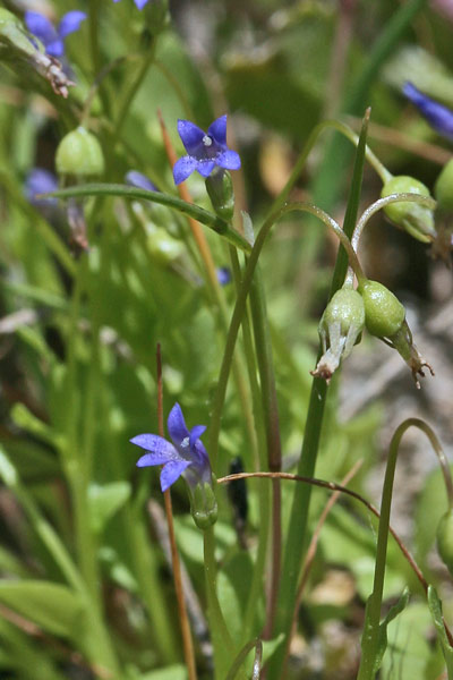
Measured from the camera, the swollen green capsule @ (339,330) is 14.7 cm away.
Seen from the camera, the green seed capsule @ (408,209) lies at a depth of 16.5 cm.
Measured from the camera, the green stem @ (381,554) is 15.6 cm away.
